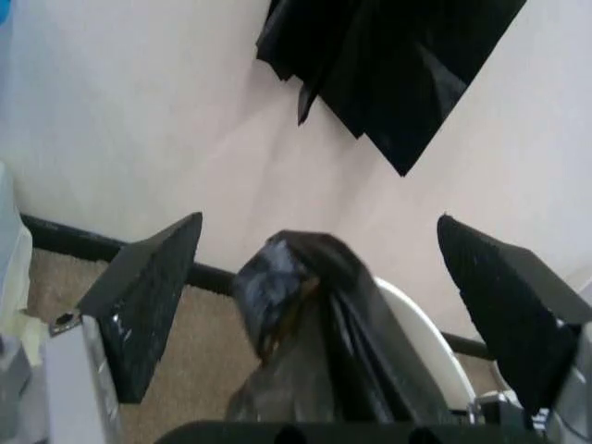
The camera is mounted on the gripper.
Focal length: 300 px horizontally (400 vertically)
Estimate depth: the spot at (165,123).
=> 470 mm
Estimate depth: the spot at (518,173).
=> 618 mm
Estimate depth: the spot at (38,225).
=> 521 mm
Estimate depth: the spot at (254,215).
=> 591 mm
